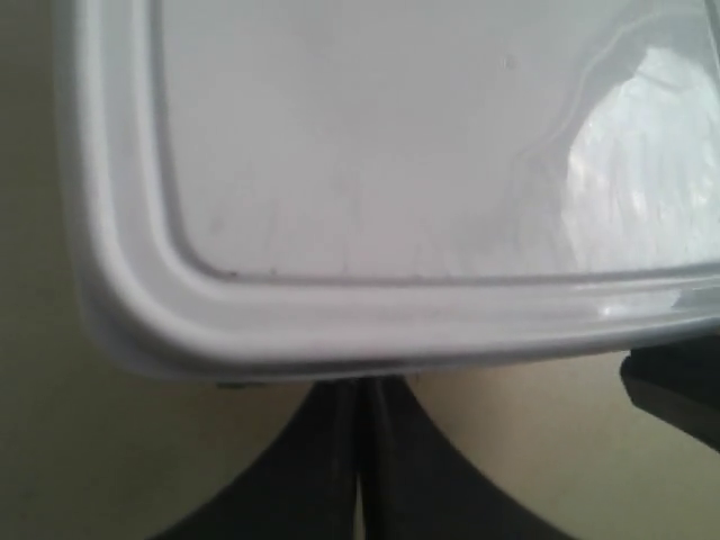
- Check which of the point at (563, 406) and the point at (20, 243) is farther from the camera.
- the point at (563, 406)
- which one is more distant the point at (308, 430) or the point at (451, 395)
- the point at (451, 395)
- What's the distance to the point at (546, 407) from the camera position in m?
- 0.19 m
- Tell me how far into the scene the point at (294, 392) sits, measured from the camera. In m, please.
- 0.16 m
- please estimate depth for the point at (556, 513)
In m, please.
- 0.18 m
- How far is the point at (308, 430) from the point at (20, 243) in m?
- 0.10 m
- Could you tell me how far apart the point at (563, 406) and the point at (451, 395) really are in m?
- 0.04 m
